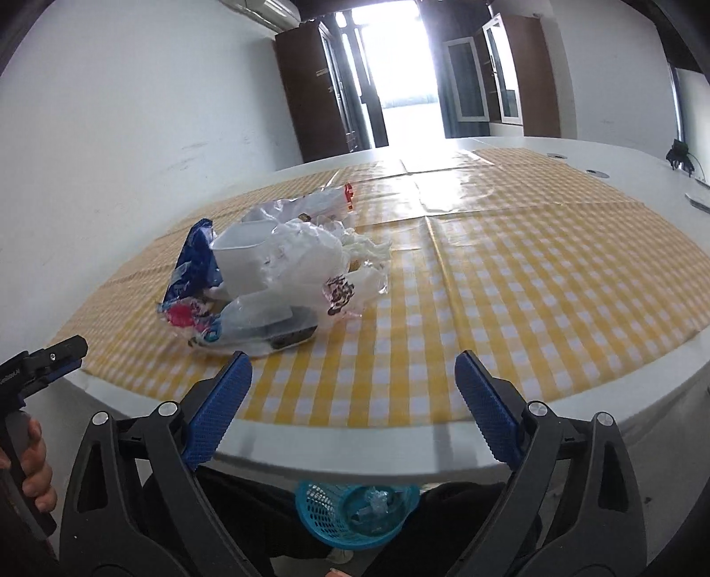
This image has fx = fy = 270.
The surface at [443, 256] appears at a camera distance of twenty-four centimetres.
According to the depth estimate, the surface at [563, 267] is nineteen centimetres from the camera.
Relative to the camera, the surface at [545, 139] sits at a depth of eighty-five centimetres.
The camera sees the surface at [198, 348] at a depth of nineteen centimetres.
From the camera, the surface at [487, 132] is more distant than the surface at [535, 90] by one hundred ten centimetres.
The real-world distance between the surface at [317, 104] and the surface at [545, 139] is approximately one hundred ninety-five centimetres.
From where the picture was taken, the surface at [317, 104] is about two hundred eight centimetres away.
